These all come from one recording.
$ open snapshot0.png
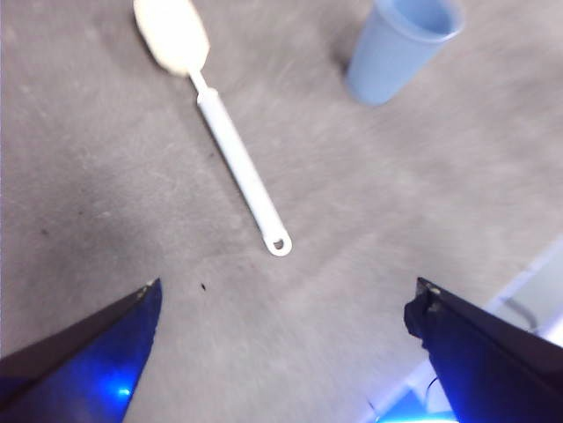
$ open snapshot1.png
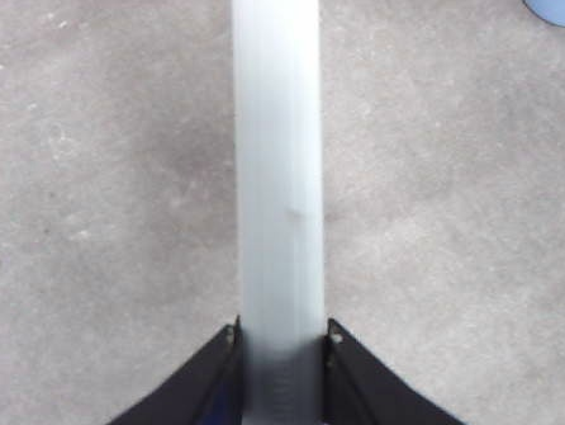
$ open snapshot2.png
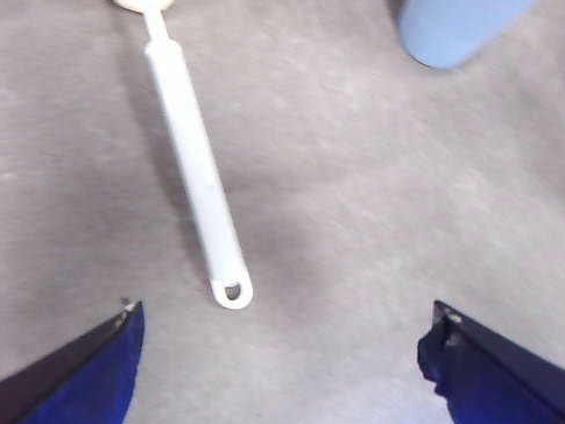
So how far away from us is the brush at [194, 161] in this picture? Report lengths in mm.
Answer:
301 millimetres
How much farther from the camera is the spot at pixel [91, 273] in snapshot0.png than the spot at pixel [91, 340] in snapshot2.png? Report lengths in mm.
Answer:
209 millimetres
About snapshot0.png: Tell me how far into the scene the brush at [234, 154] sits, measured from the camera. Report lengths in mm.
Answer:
355 millimetres
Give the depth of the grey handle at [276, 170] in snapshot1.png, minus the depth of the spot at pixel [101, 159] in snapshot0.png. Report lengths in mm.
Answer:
-224 millimetres
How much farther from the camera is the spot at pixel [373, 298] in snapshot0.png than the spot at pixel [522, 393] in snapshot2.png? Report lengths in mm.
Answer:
273 millimetres
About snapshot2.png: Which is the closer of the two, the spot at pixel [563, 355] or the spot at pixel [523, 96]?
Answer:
The spot at pixel [563, 355]
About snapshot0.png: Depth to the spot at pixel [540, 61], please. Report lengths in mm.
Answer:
557 millimetres
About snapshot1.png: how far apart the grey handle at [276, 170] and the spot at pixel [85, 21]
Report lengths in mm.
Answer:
268 millimetres
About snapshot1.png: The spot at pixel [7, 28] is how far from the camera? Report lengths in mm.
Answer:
331 millimetres
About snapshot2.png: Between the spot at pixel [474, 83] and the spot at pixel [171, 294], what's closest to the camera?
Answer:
The spot at pixel [171, 294]
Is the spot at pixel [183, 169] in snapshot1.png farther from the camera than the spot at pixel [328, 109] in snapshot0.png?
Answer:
Nope
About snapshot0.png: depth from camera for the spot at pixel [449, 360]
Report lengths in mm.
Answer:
81 millimetres
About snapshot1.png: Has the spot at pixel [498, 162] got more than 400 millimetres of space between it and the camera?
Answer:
Nope
